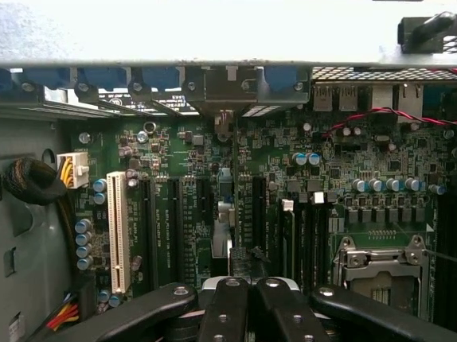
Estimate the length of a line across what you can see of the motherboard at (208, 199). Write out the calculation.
Real span ≈ 27.2 cm
Endpoints: (76, 197), (436, 205)
Span in the image = √((436 − 76)² + (205 − 197)²) = 360 px
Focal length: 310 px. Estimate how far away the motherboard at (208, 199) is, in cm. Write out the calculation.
Depth = focal length × real span ÷ span in the image = 310 × 27.2 ÷ 360 = 23.4 cm
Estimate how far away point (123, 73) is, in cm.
11.1
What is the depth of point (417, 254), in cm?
23.9
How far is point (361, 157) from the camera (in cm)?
23.4
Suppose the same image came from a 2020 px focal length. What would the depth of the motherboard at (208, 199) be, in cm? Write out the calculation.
Depth = focal length × real span ÷ span in the image = 2020 × 27.2 ÷ 360 = 152.6 cm
